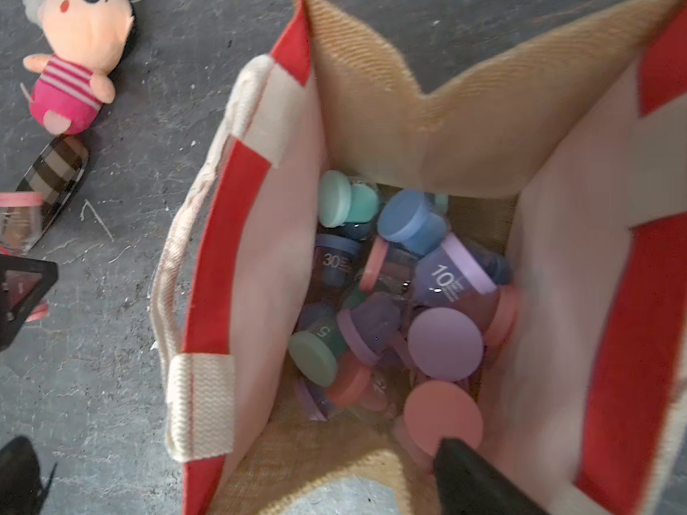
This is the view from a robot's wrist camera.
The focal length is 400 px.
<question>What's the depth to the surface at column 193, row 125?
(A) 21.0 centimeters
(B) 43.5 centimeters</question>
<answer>(B)</answer>
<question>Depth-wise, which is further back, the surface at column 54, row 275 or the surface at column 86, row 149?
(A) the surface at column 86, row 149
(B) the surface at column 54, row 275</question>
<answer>(A)</answer>
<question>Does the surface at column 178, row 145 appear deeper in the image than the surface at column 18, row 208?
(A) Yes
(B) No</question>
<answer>(A)</answer>
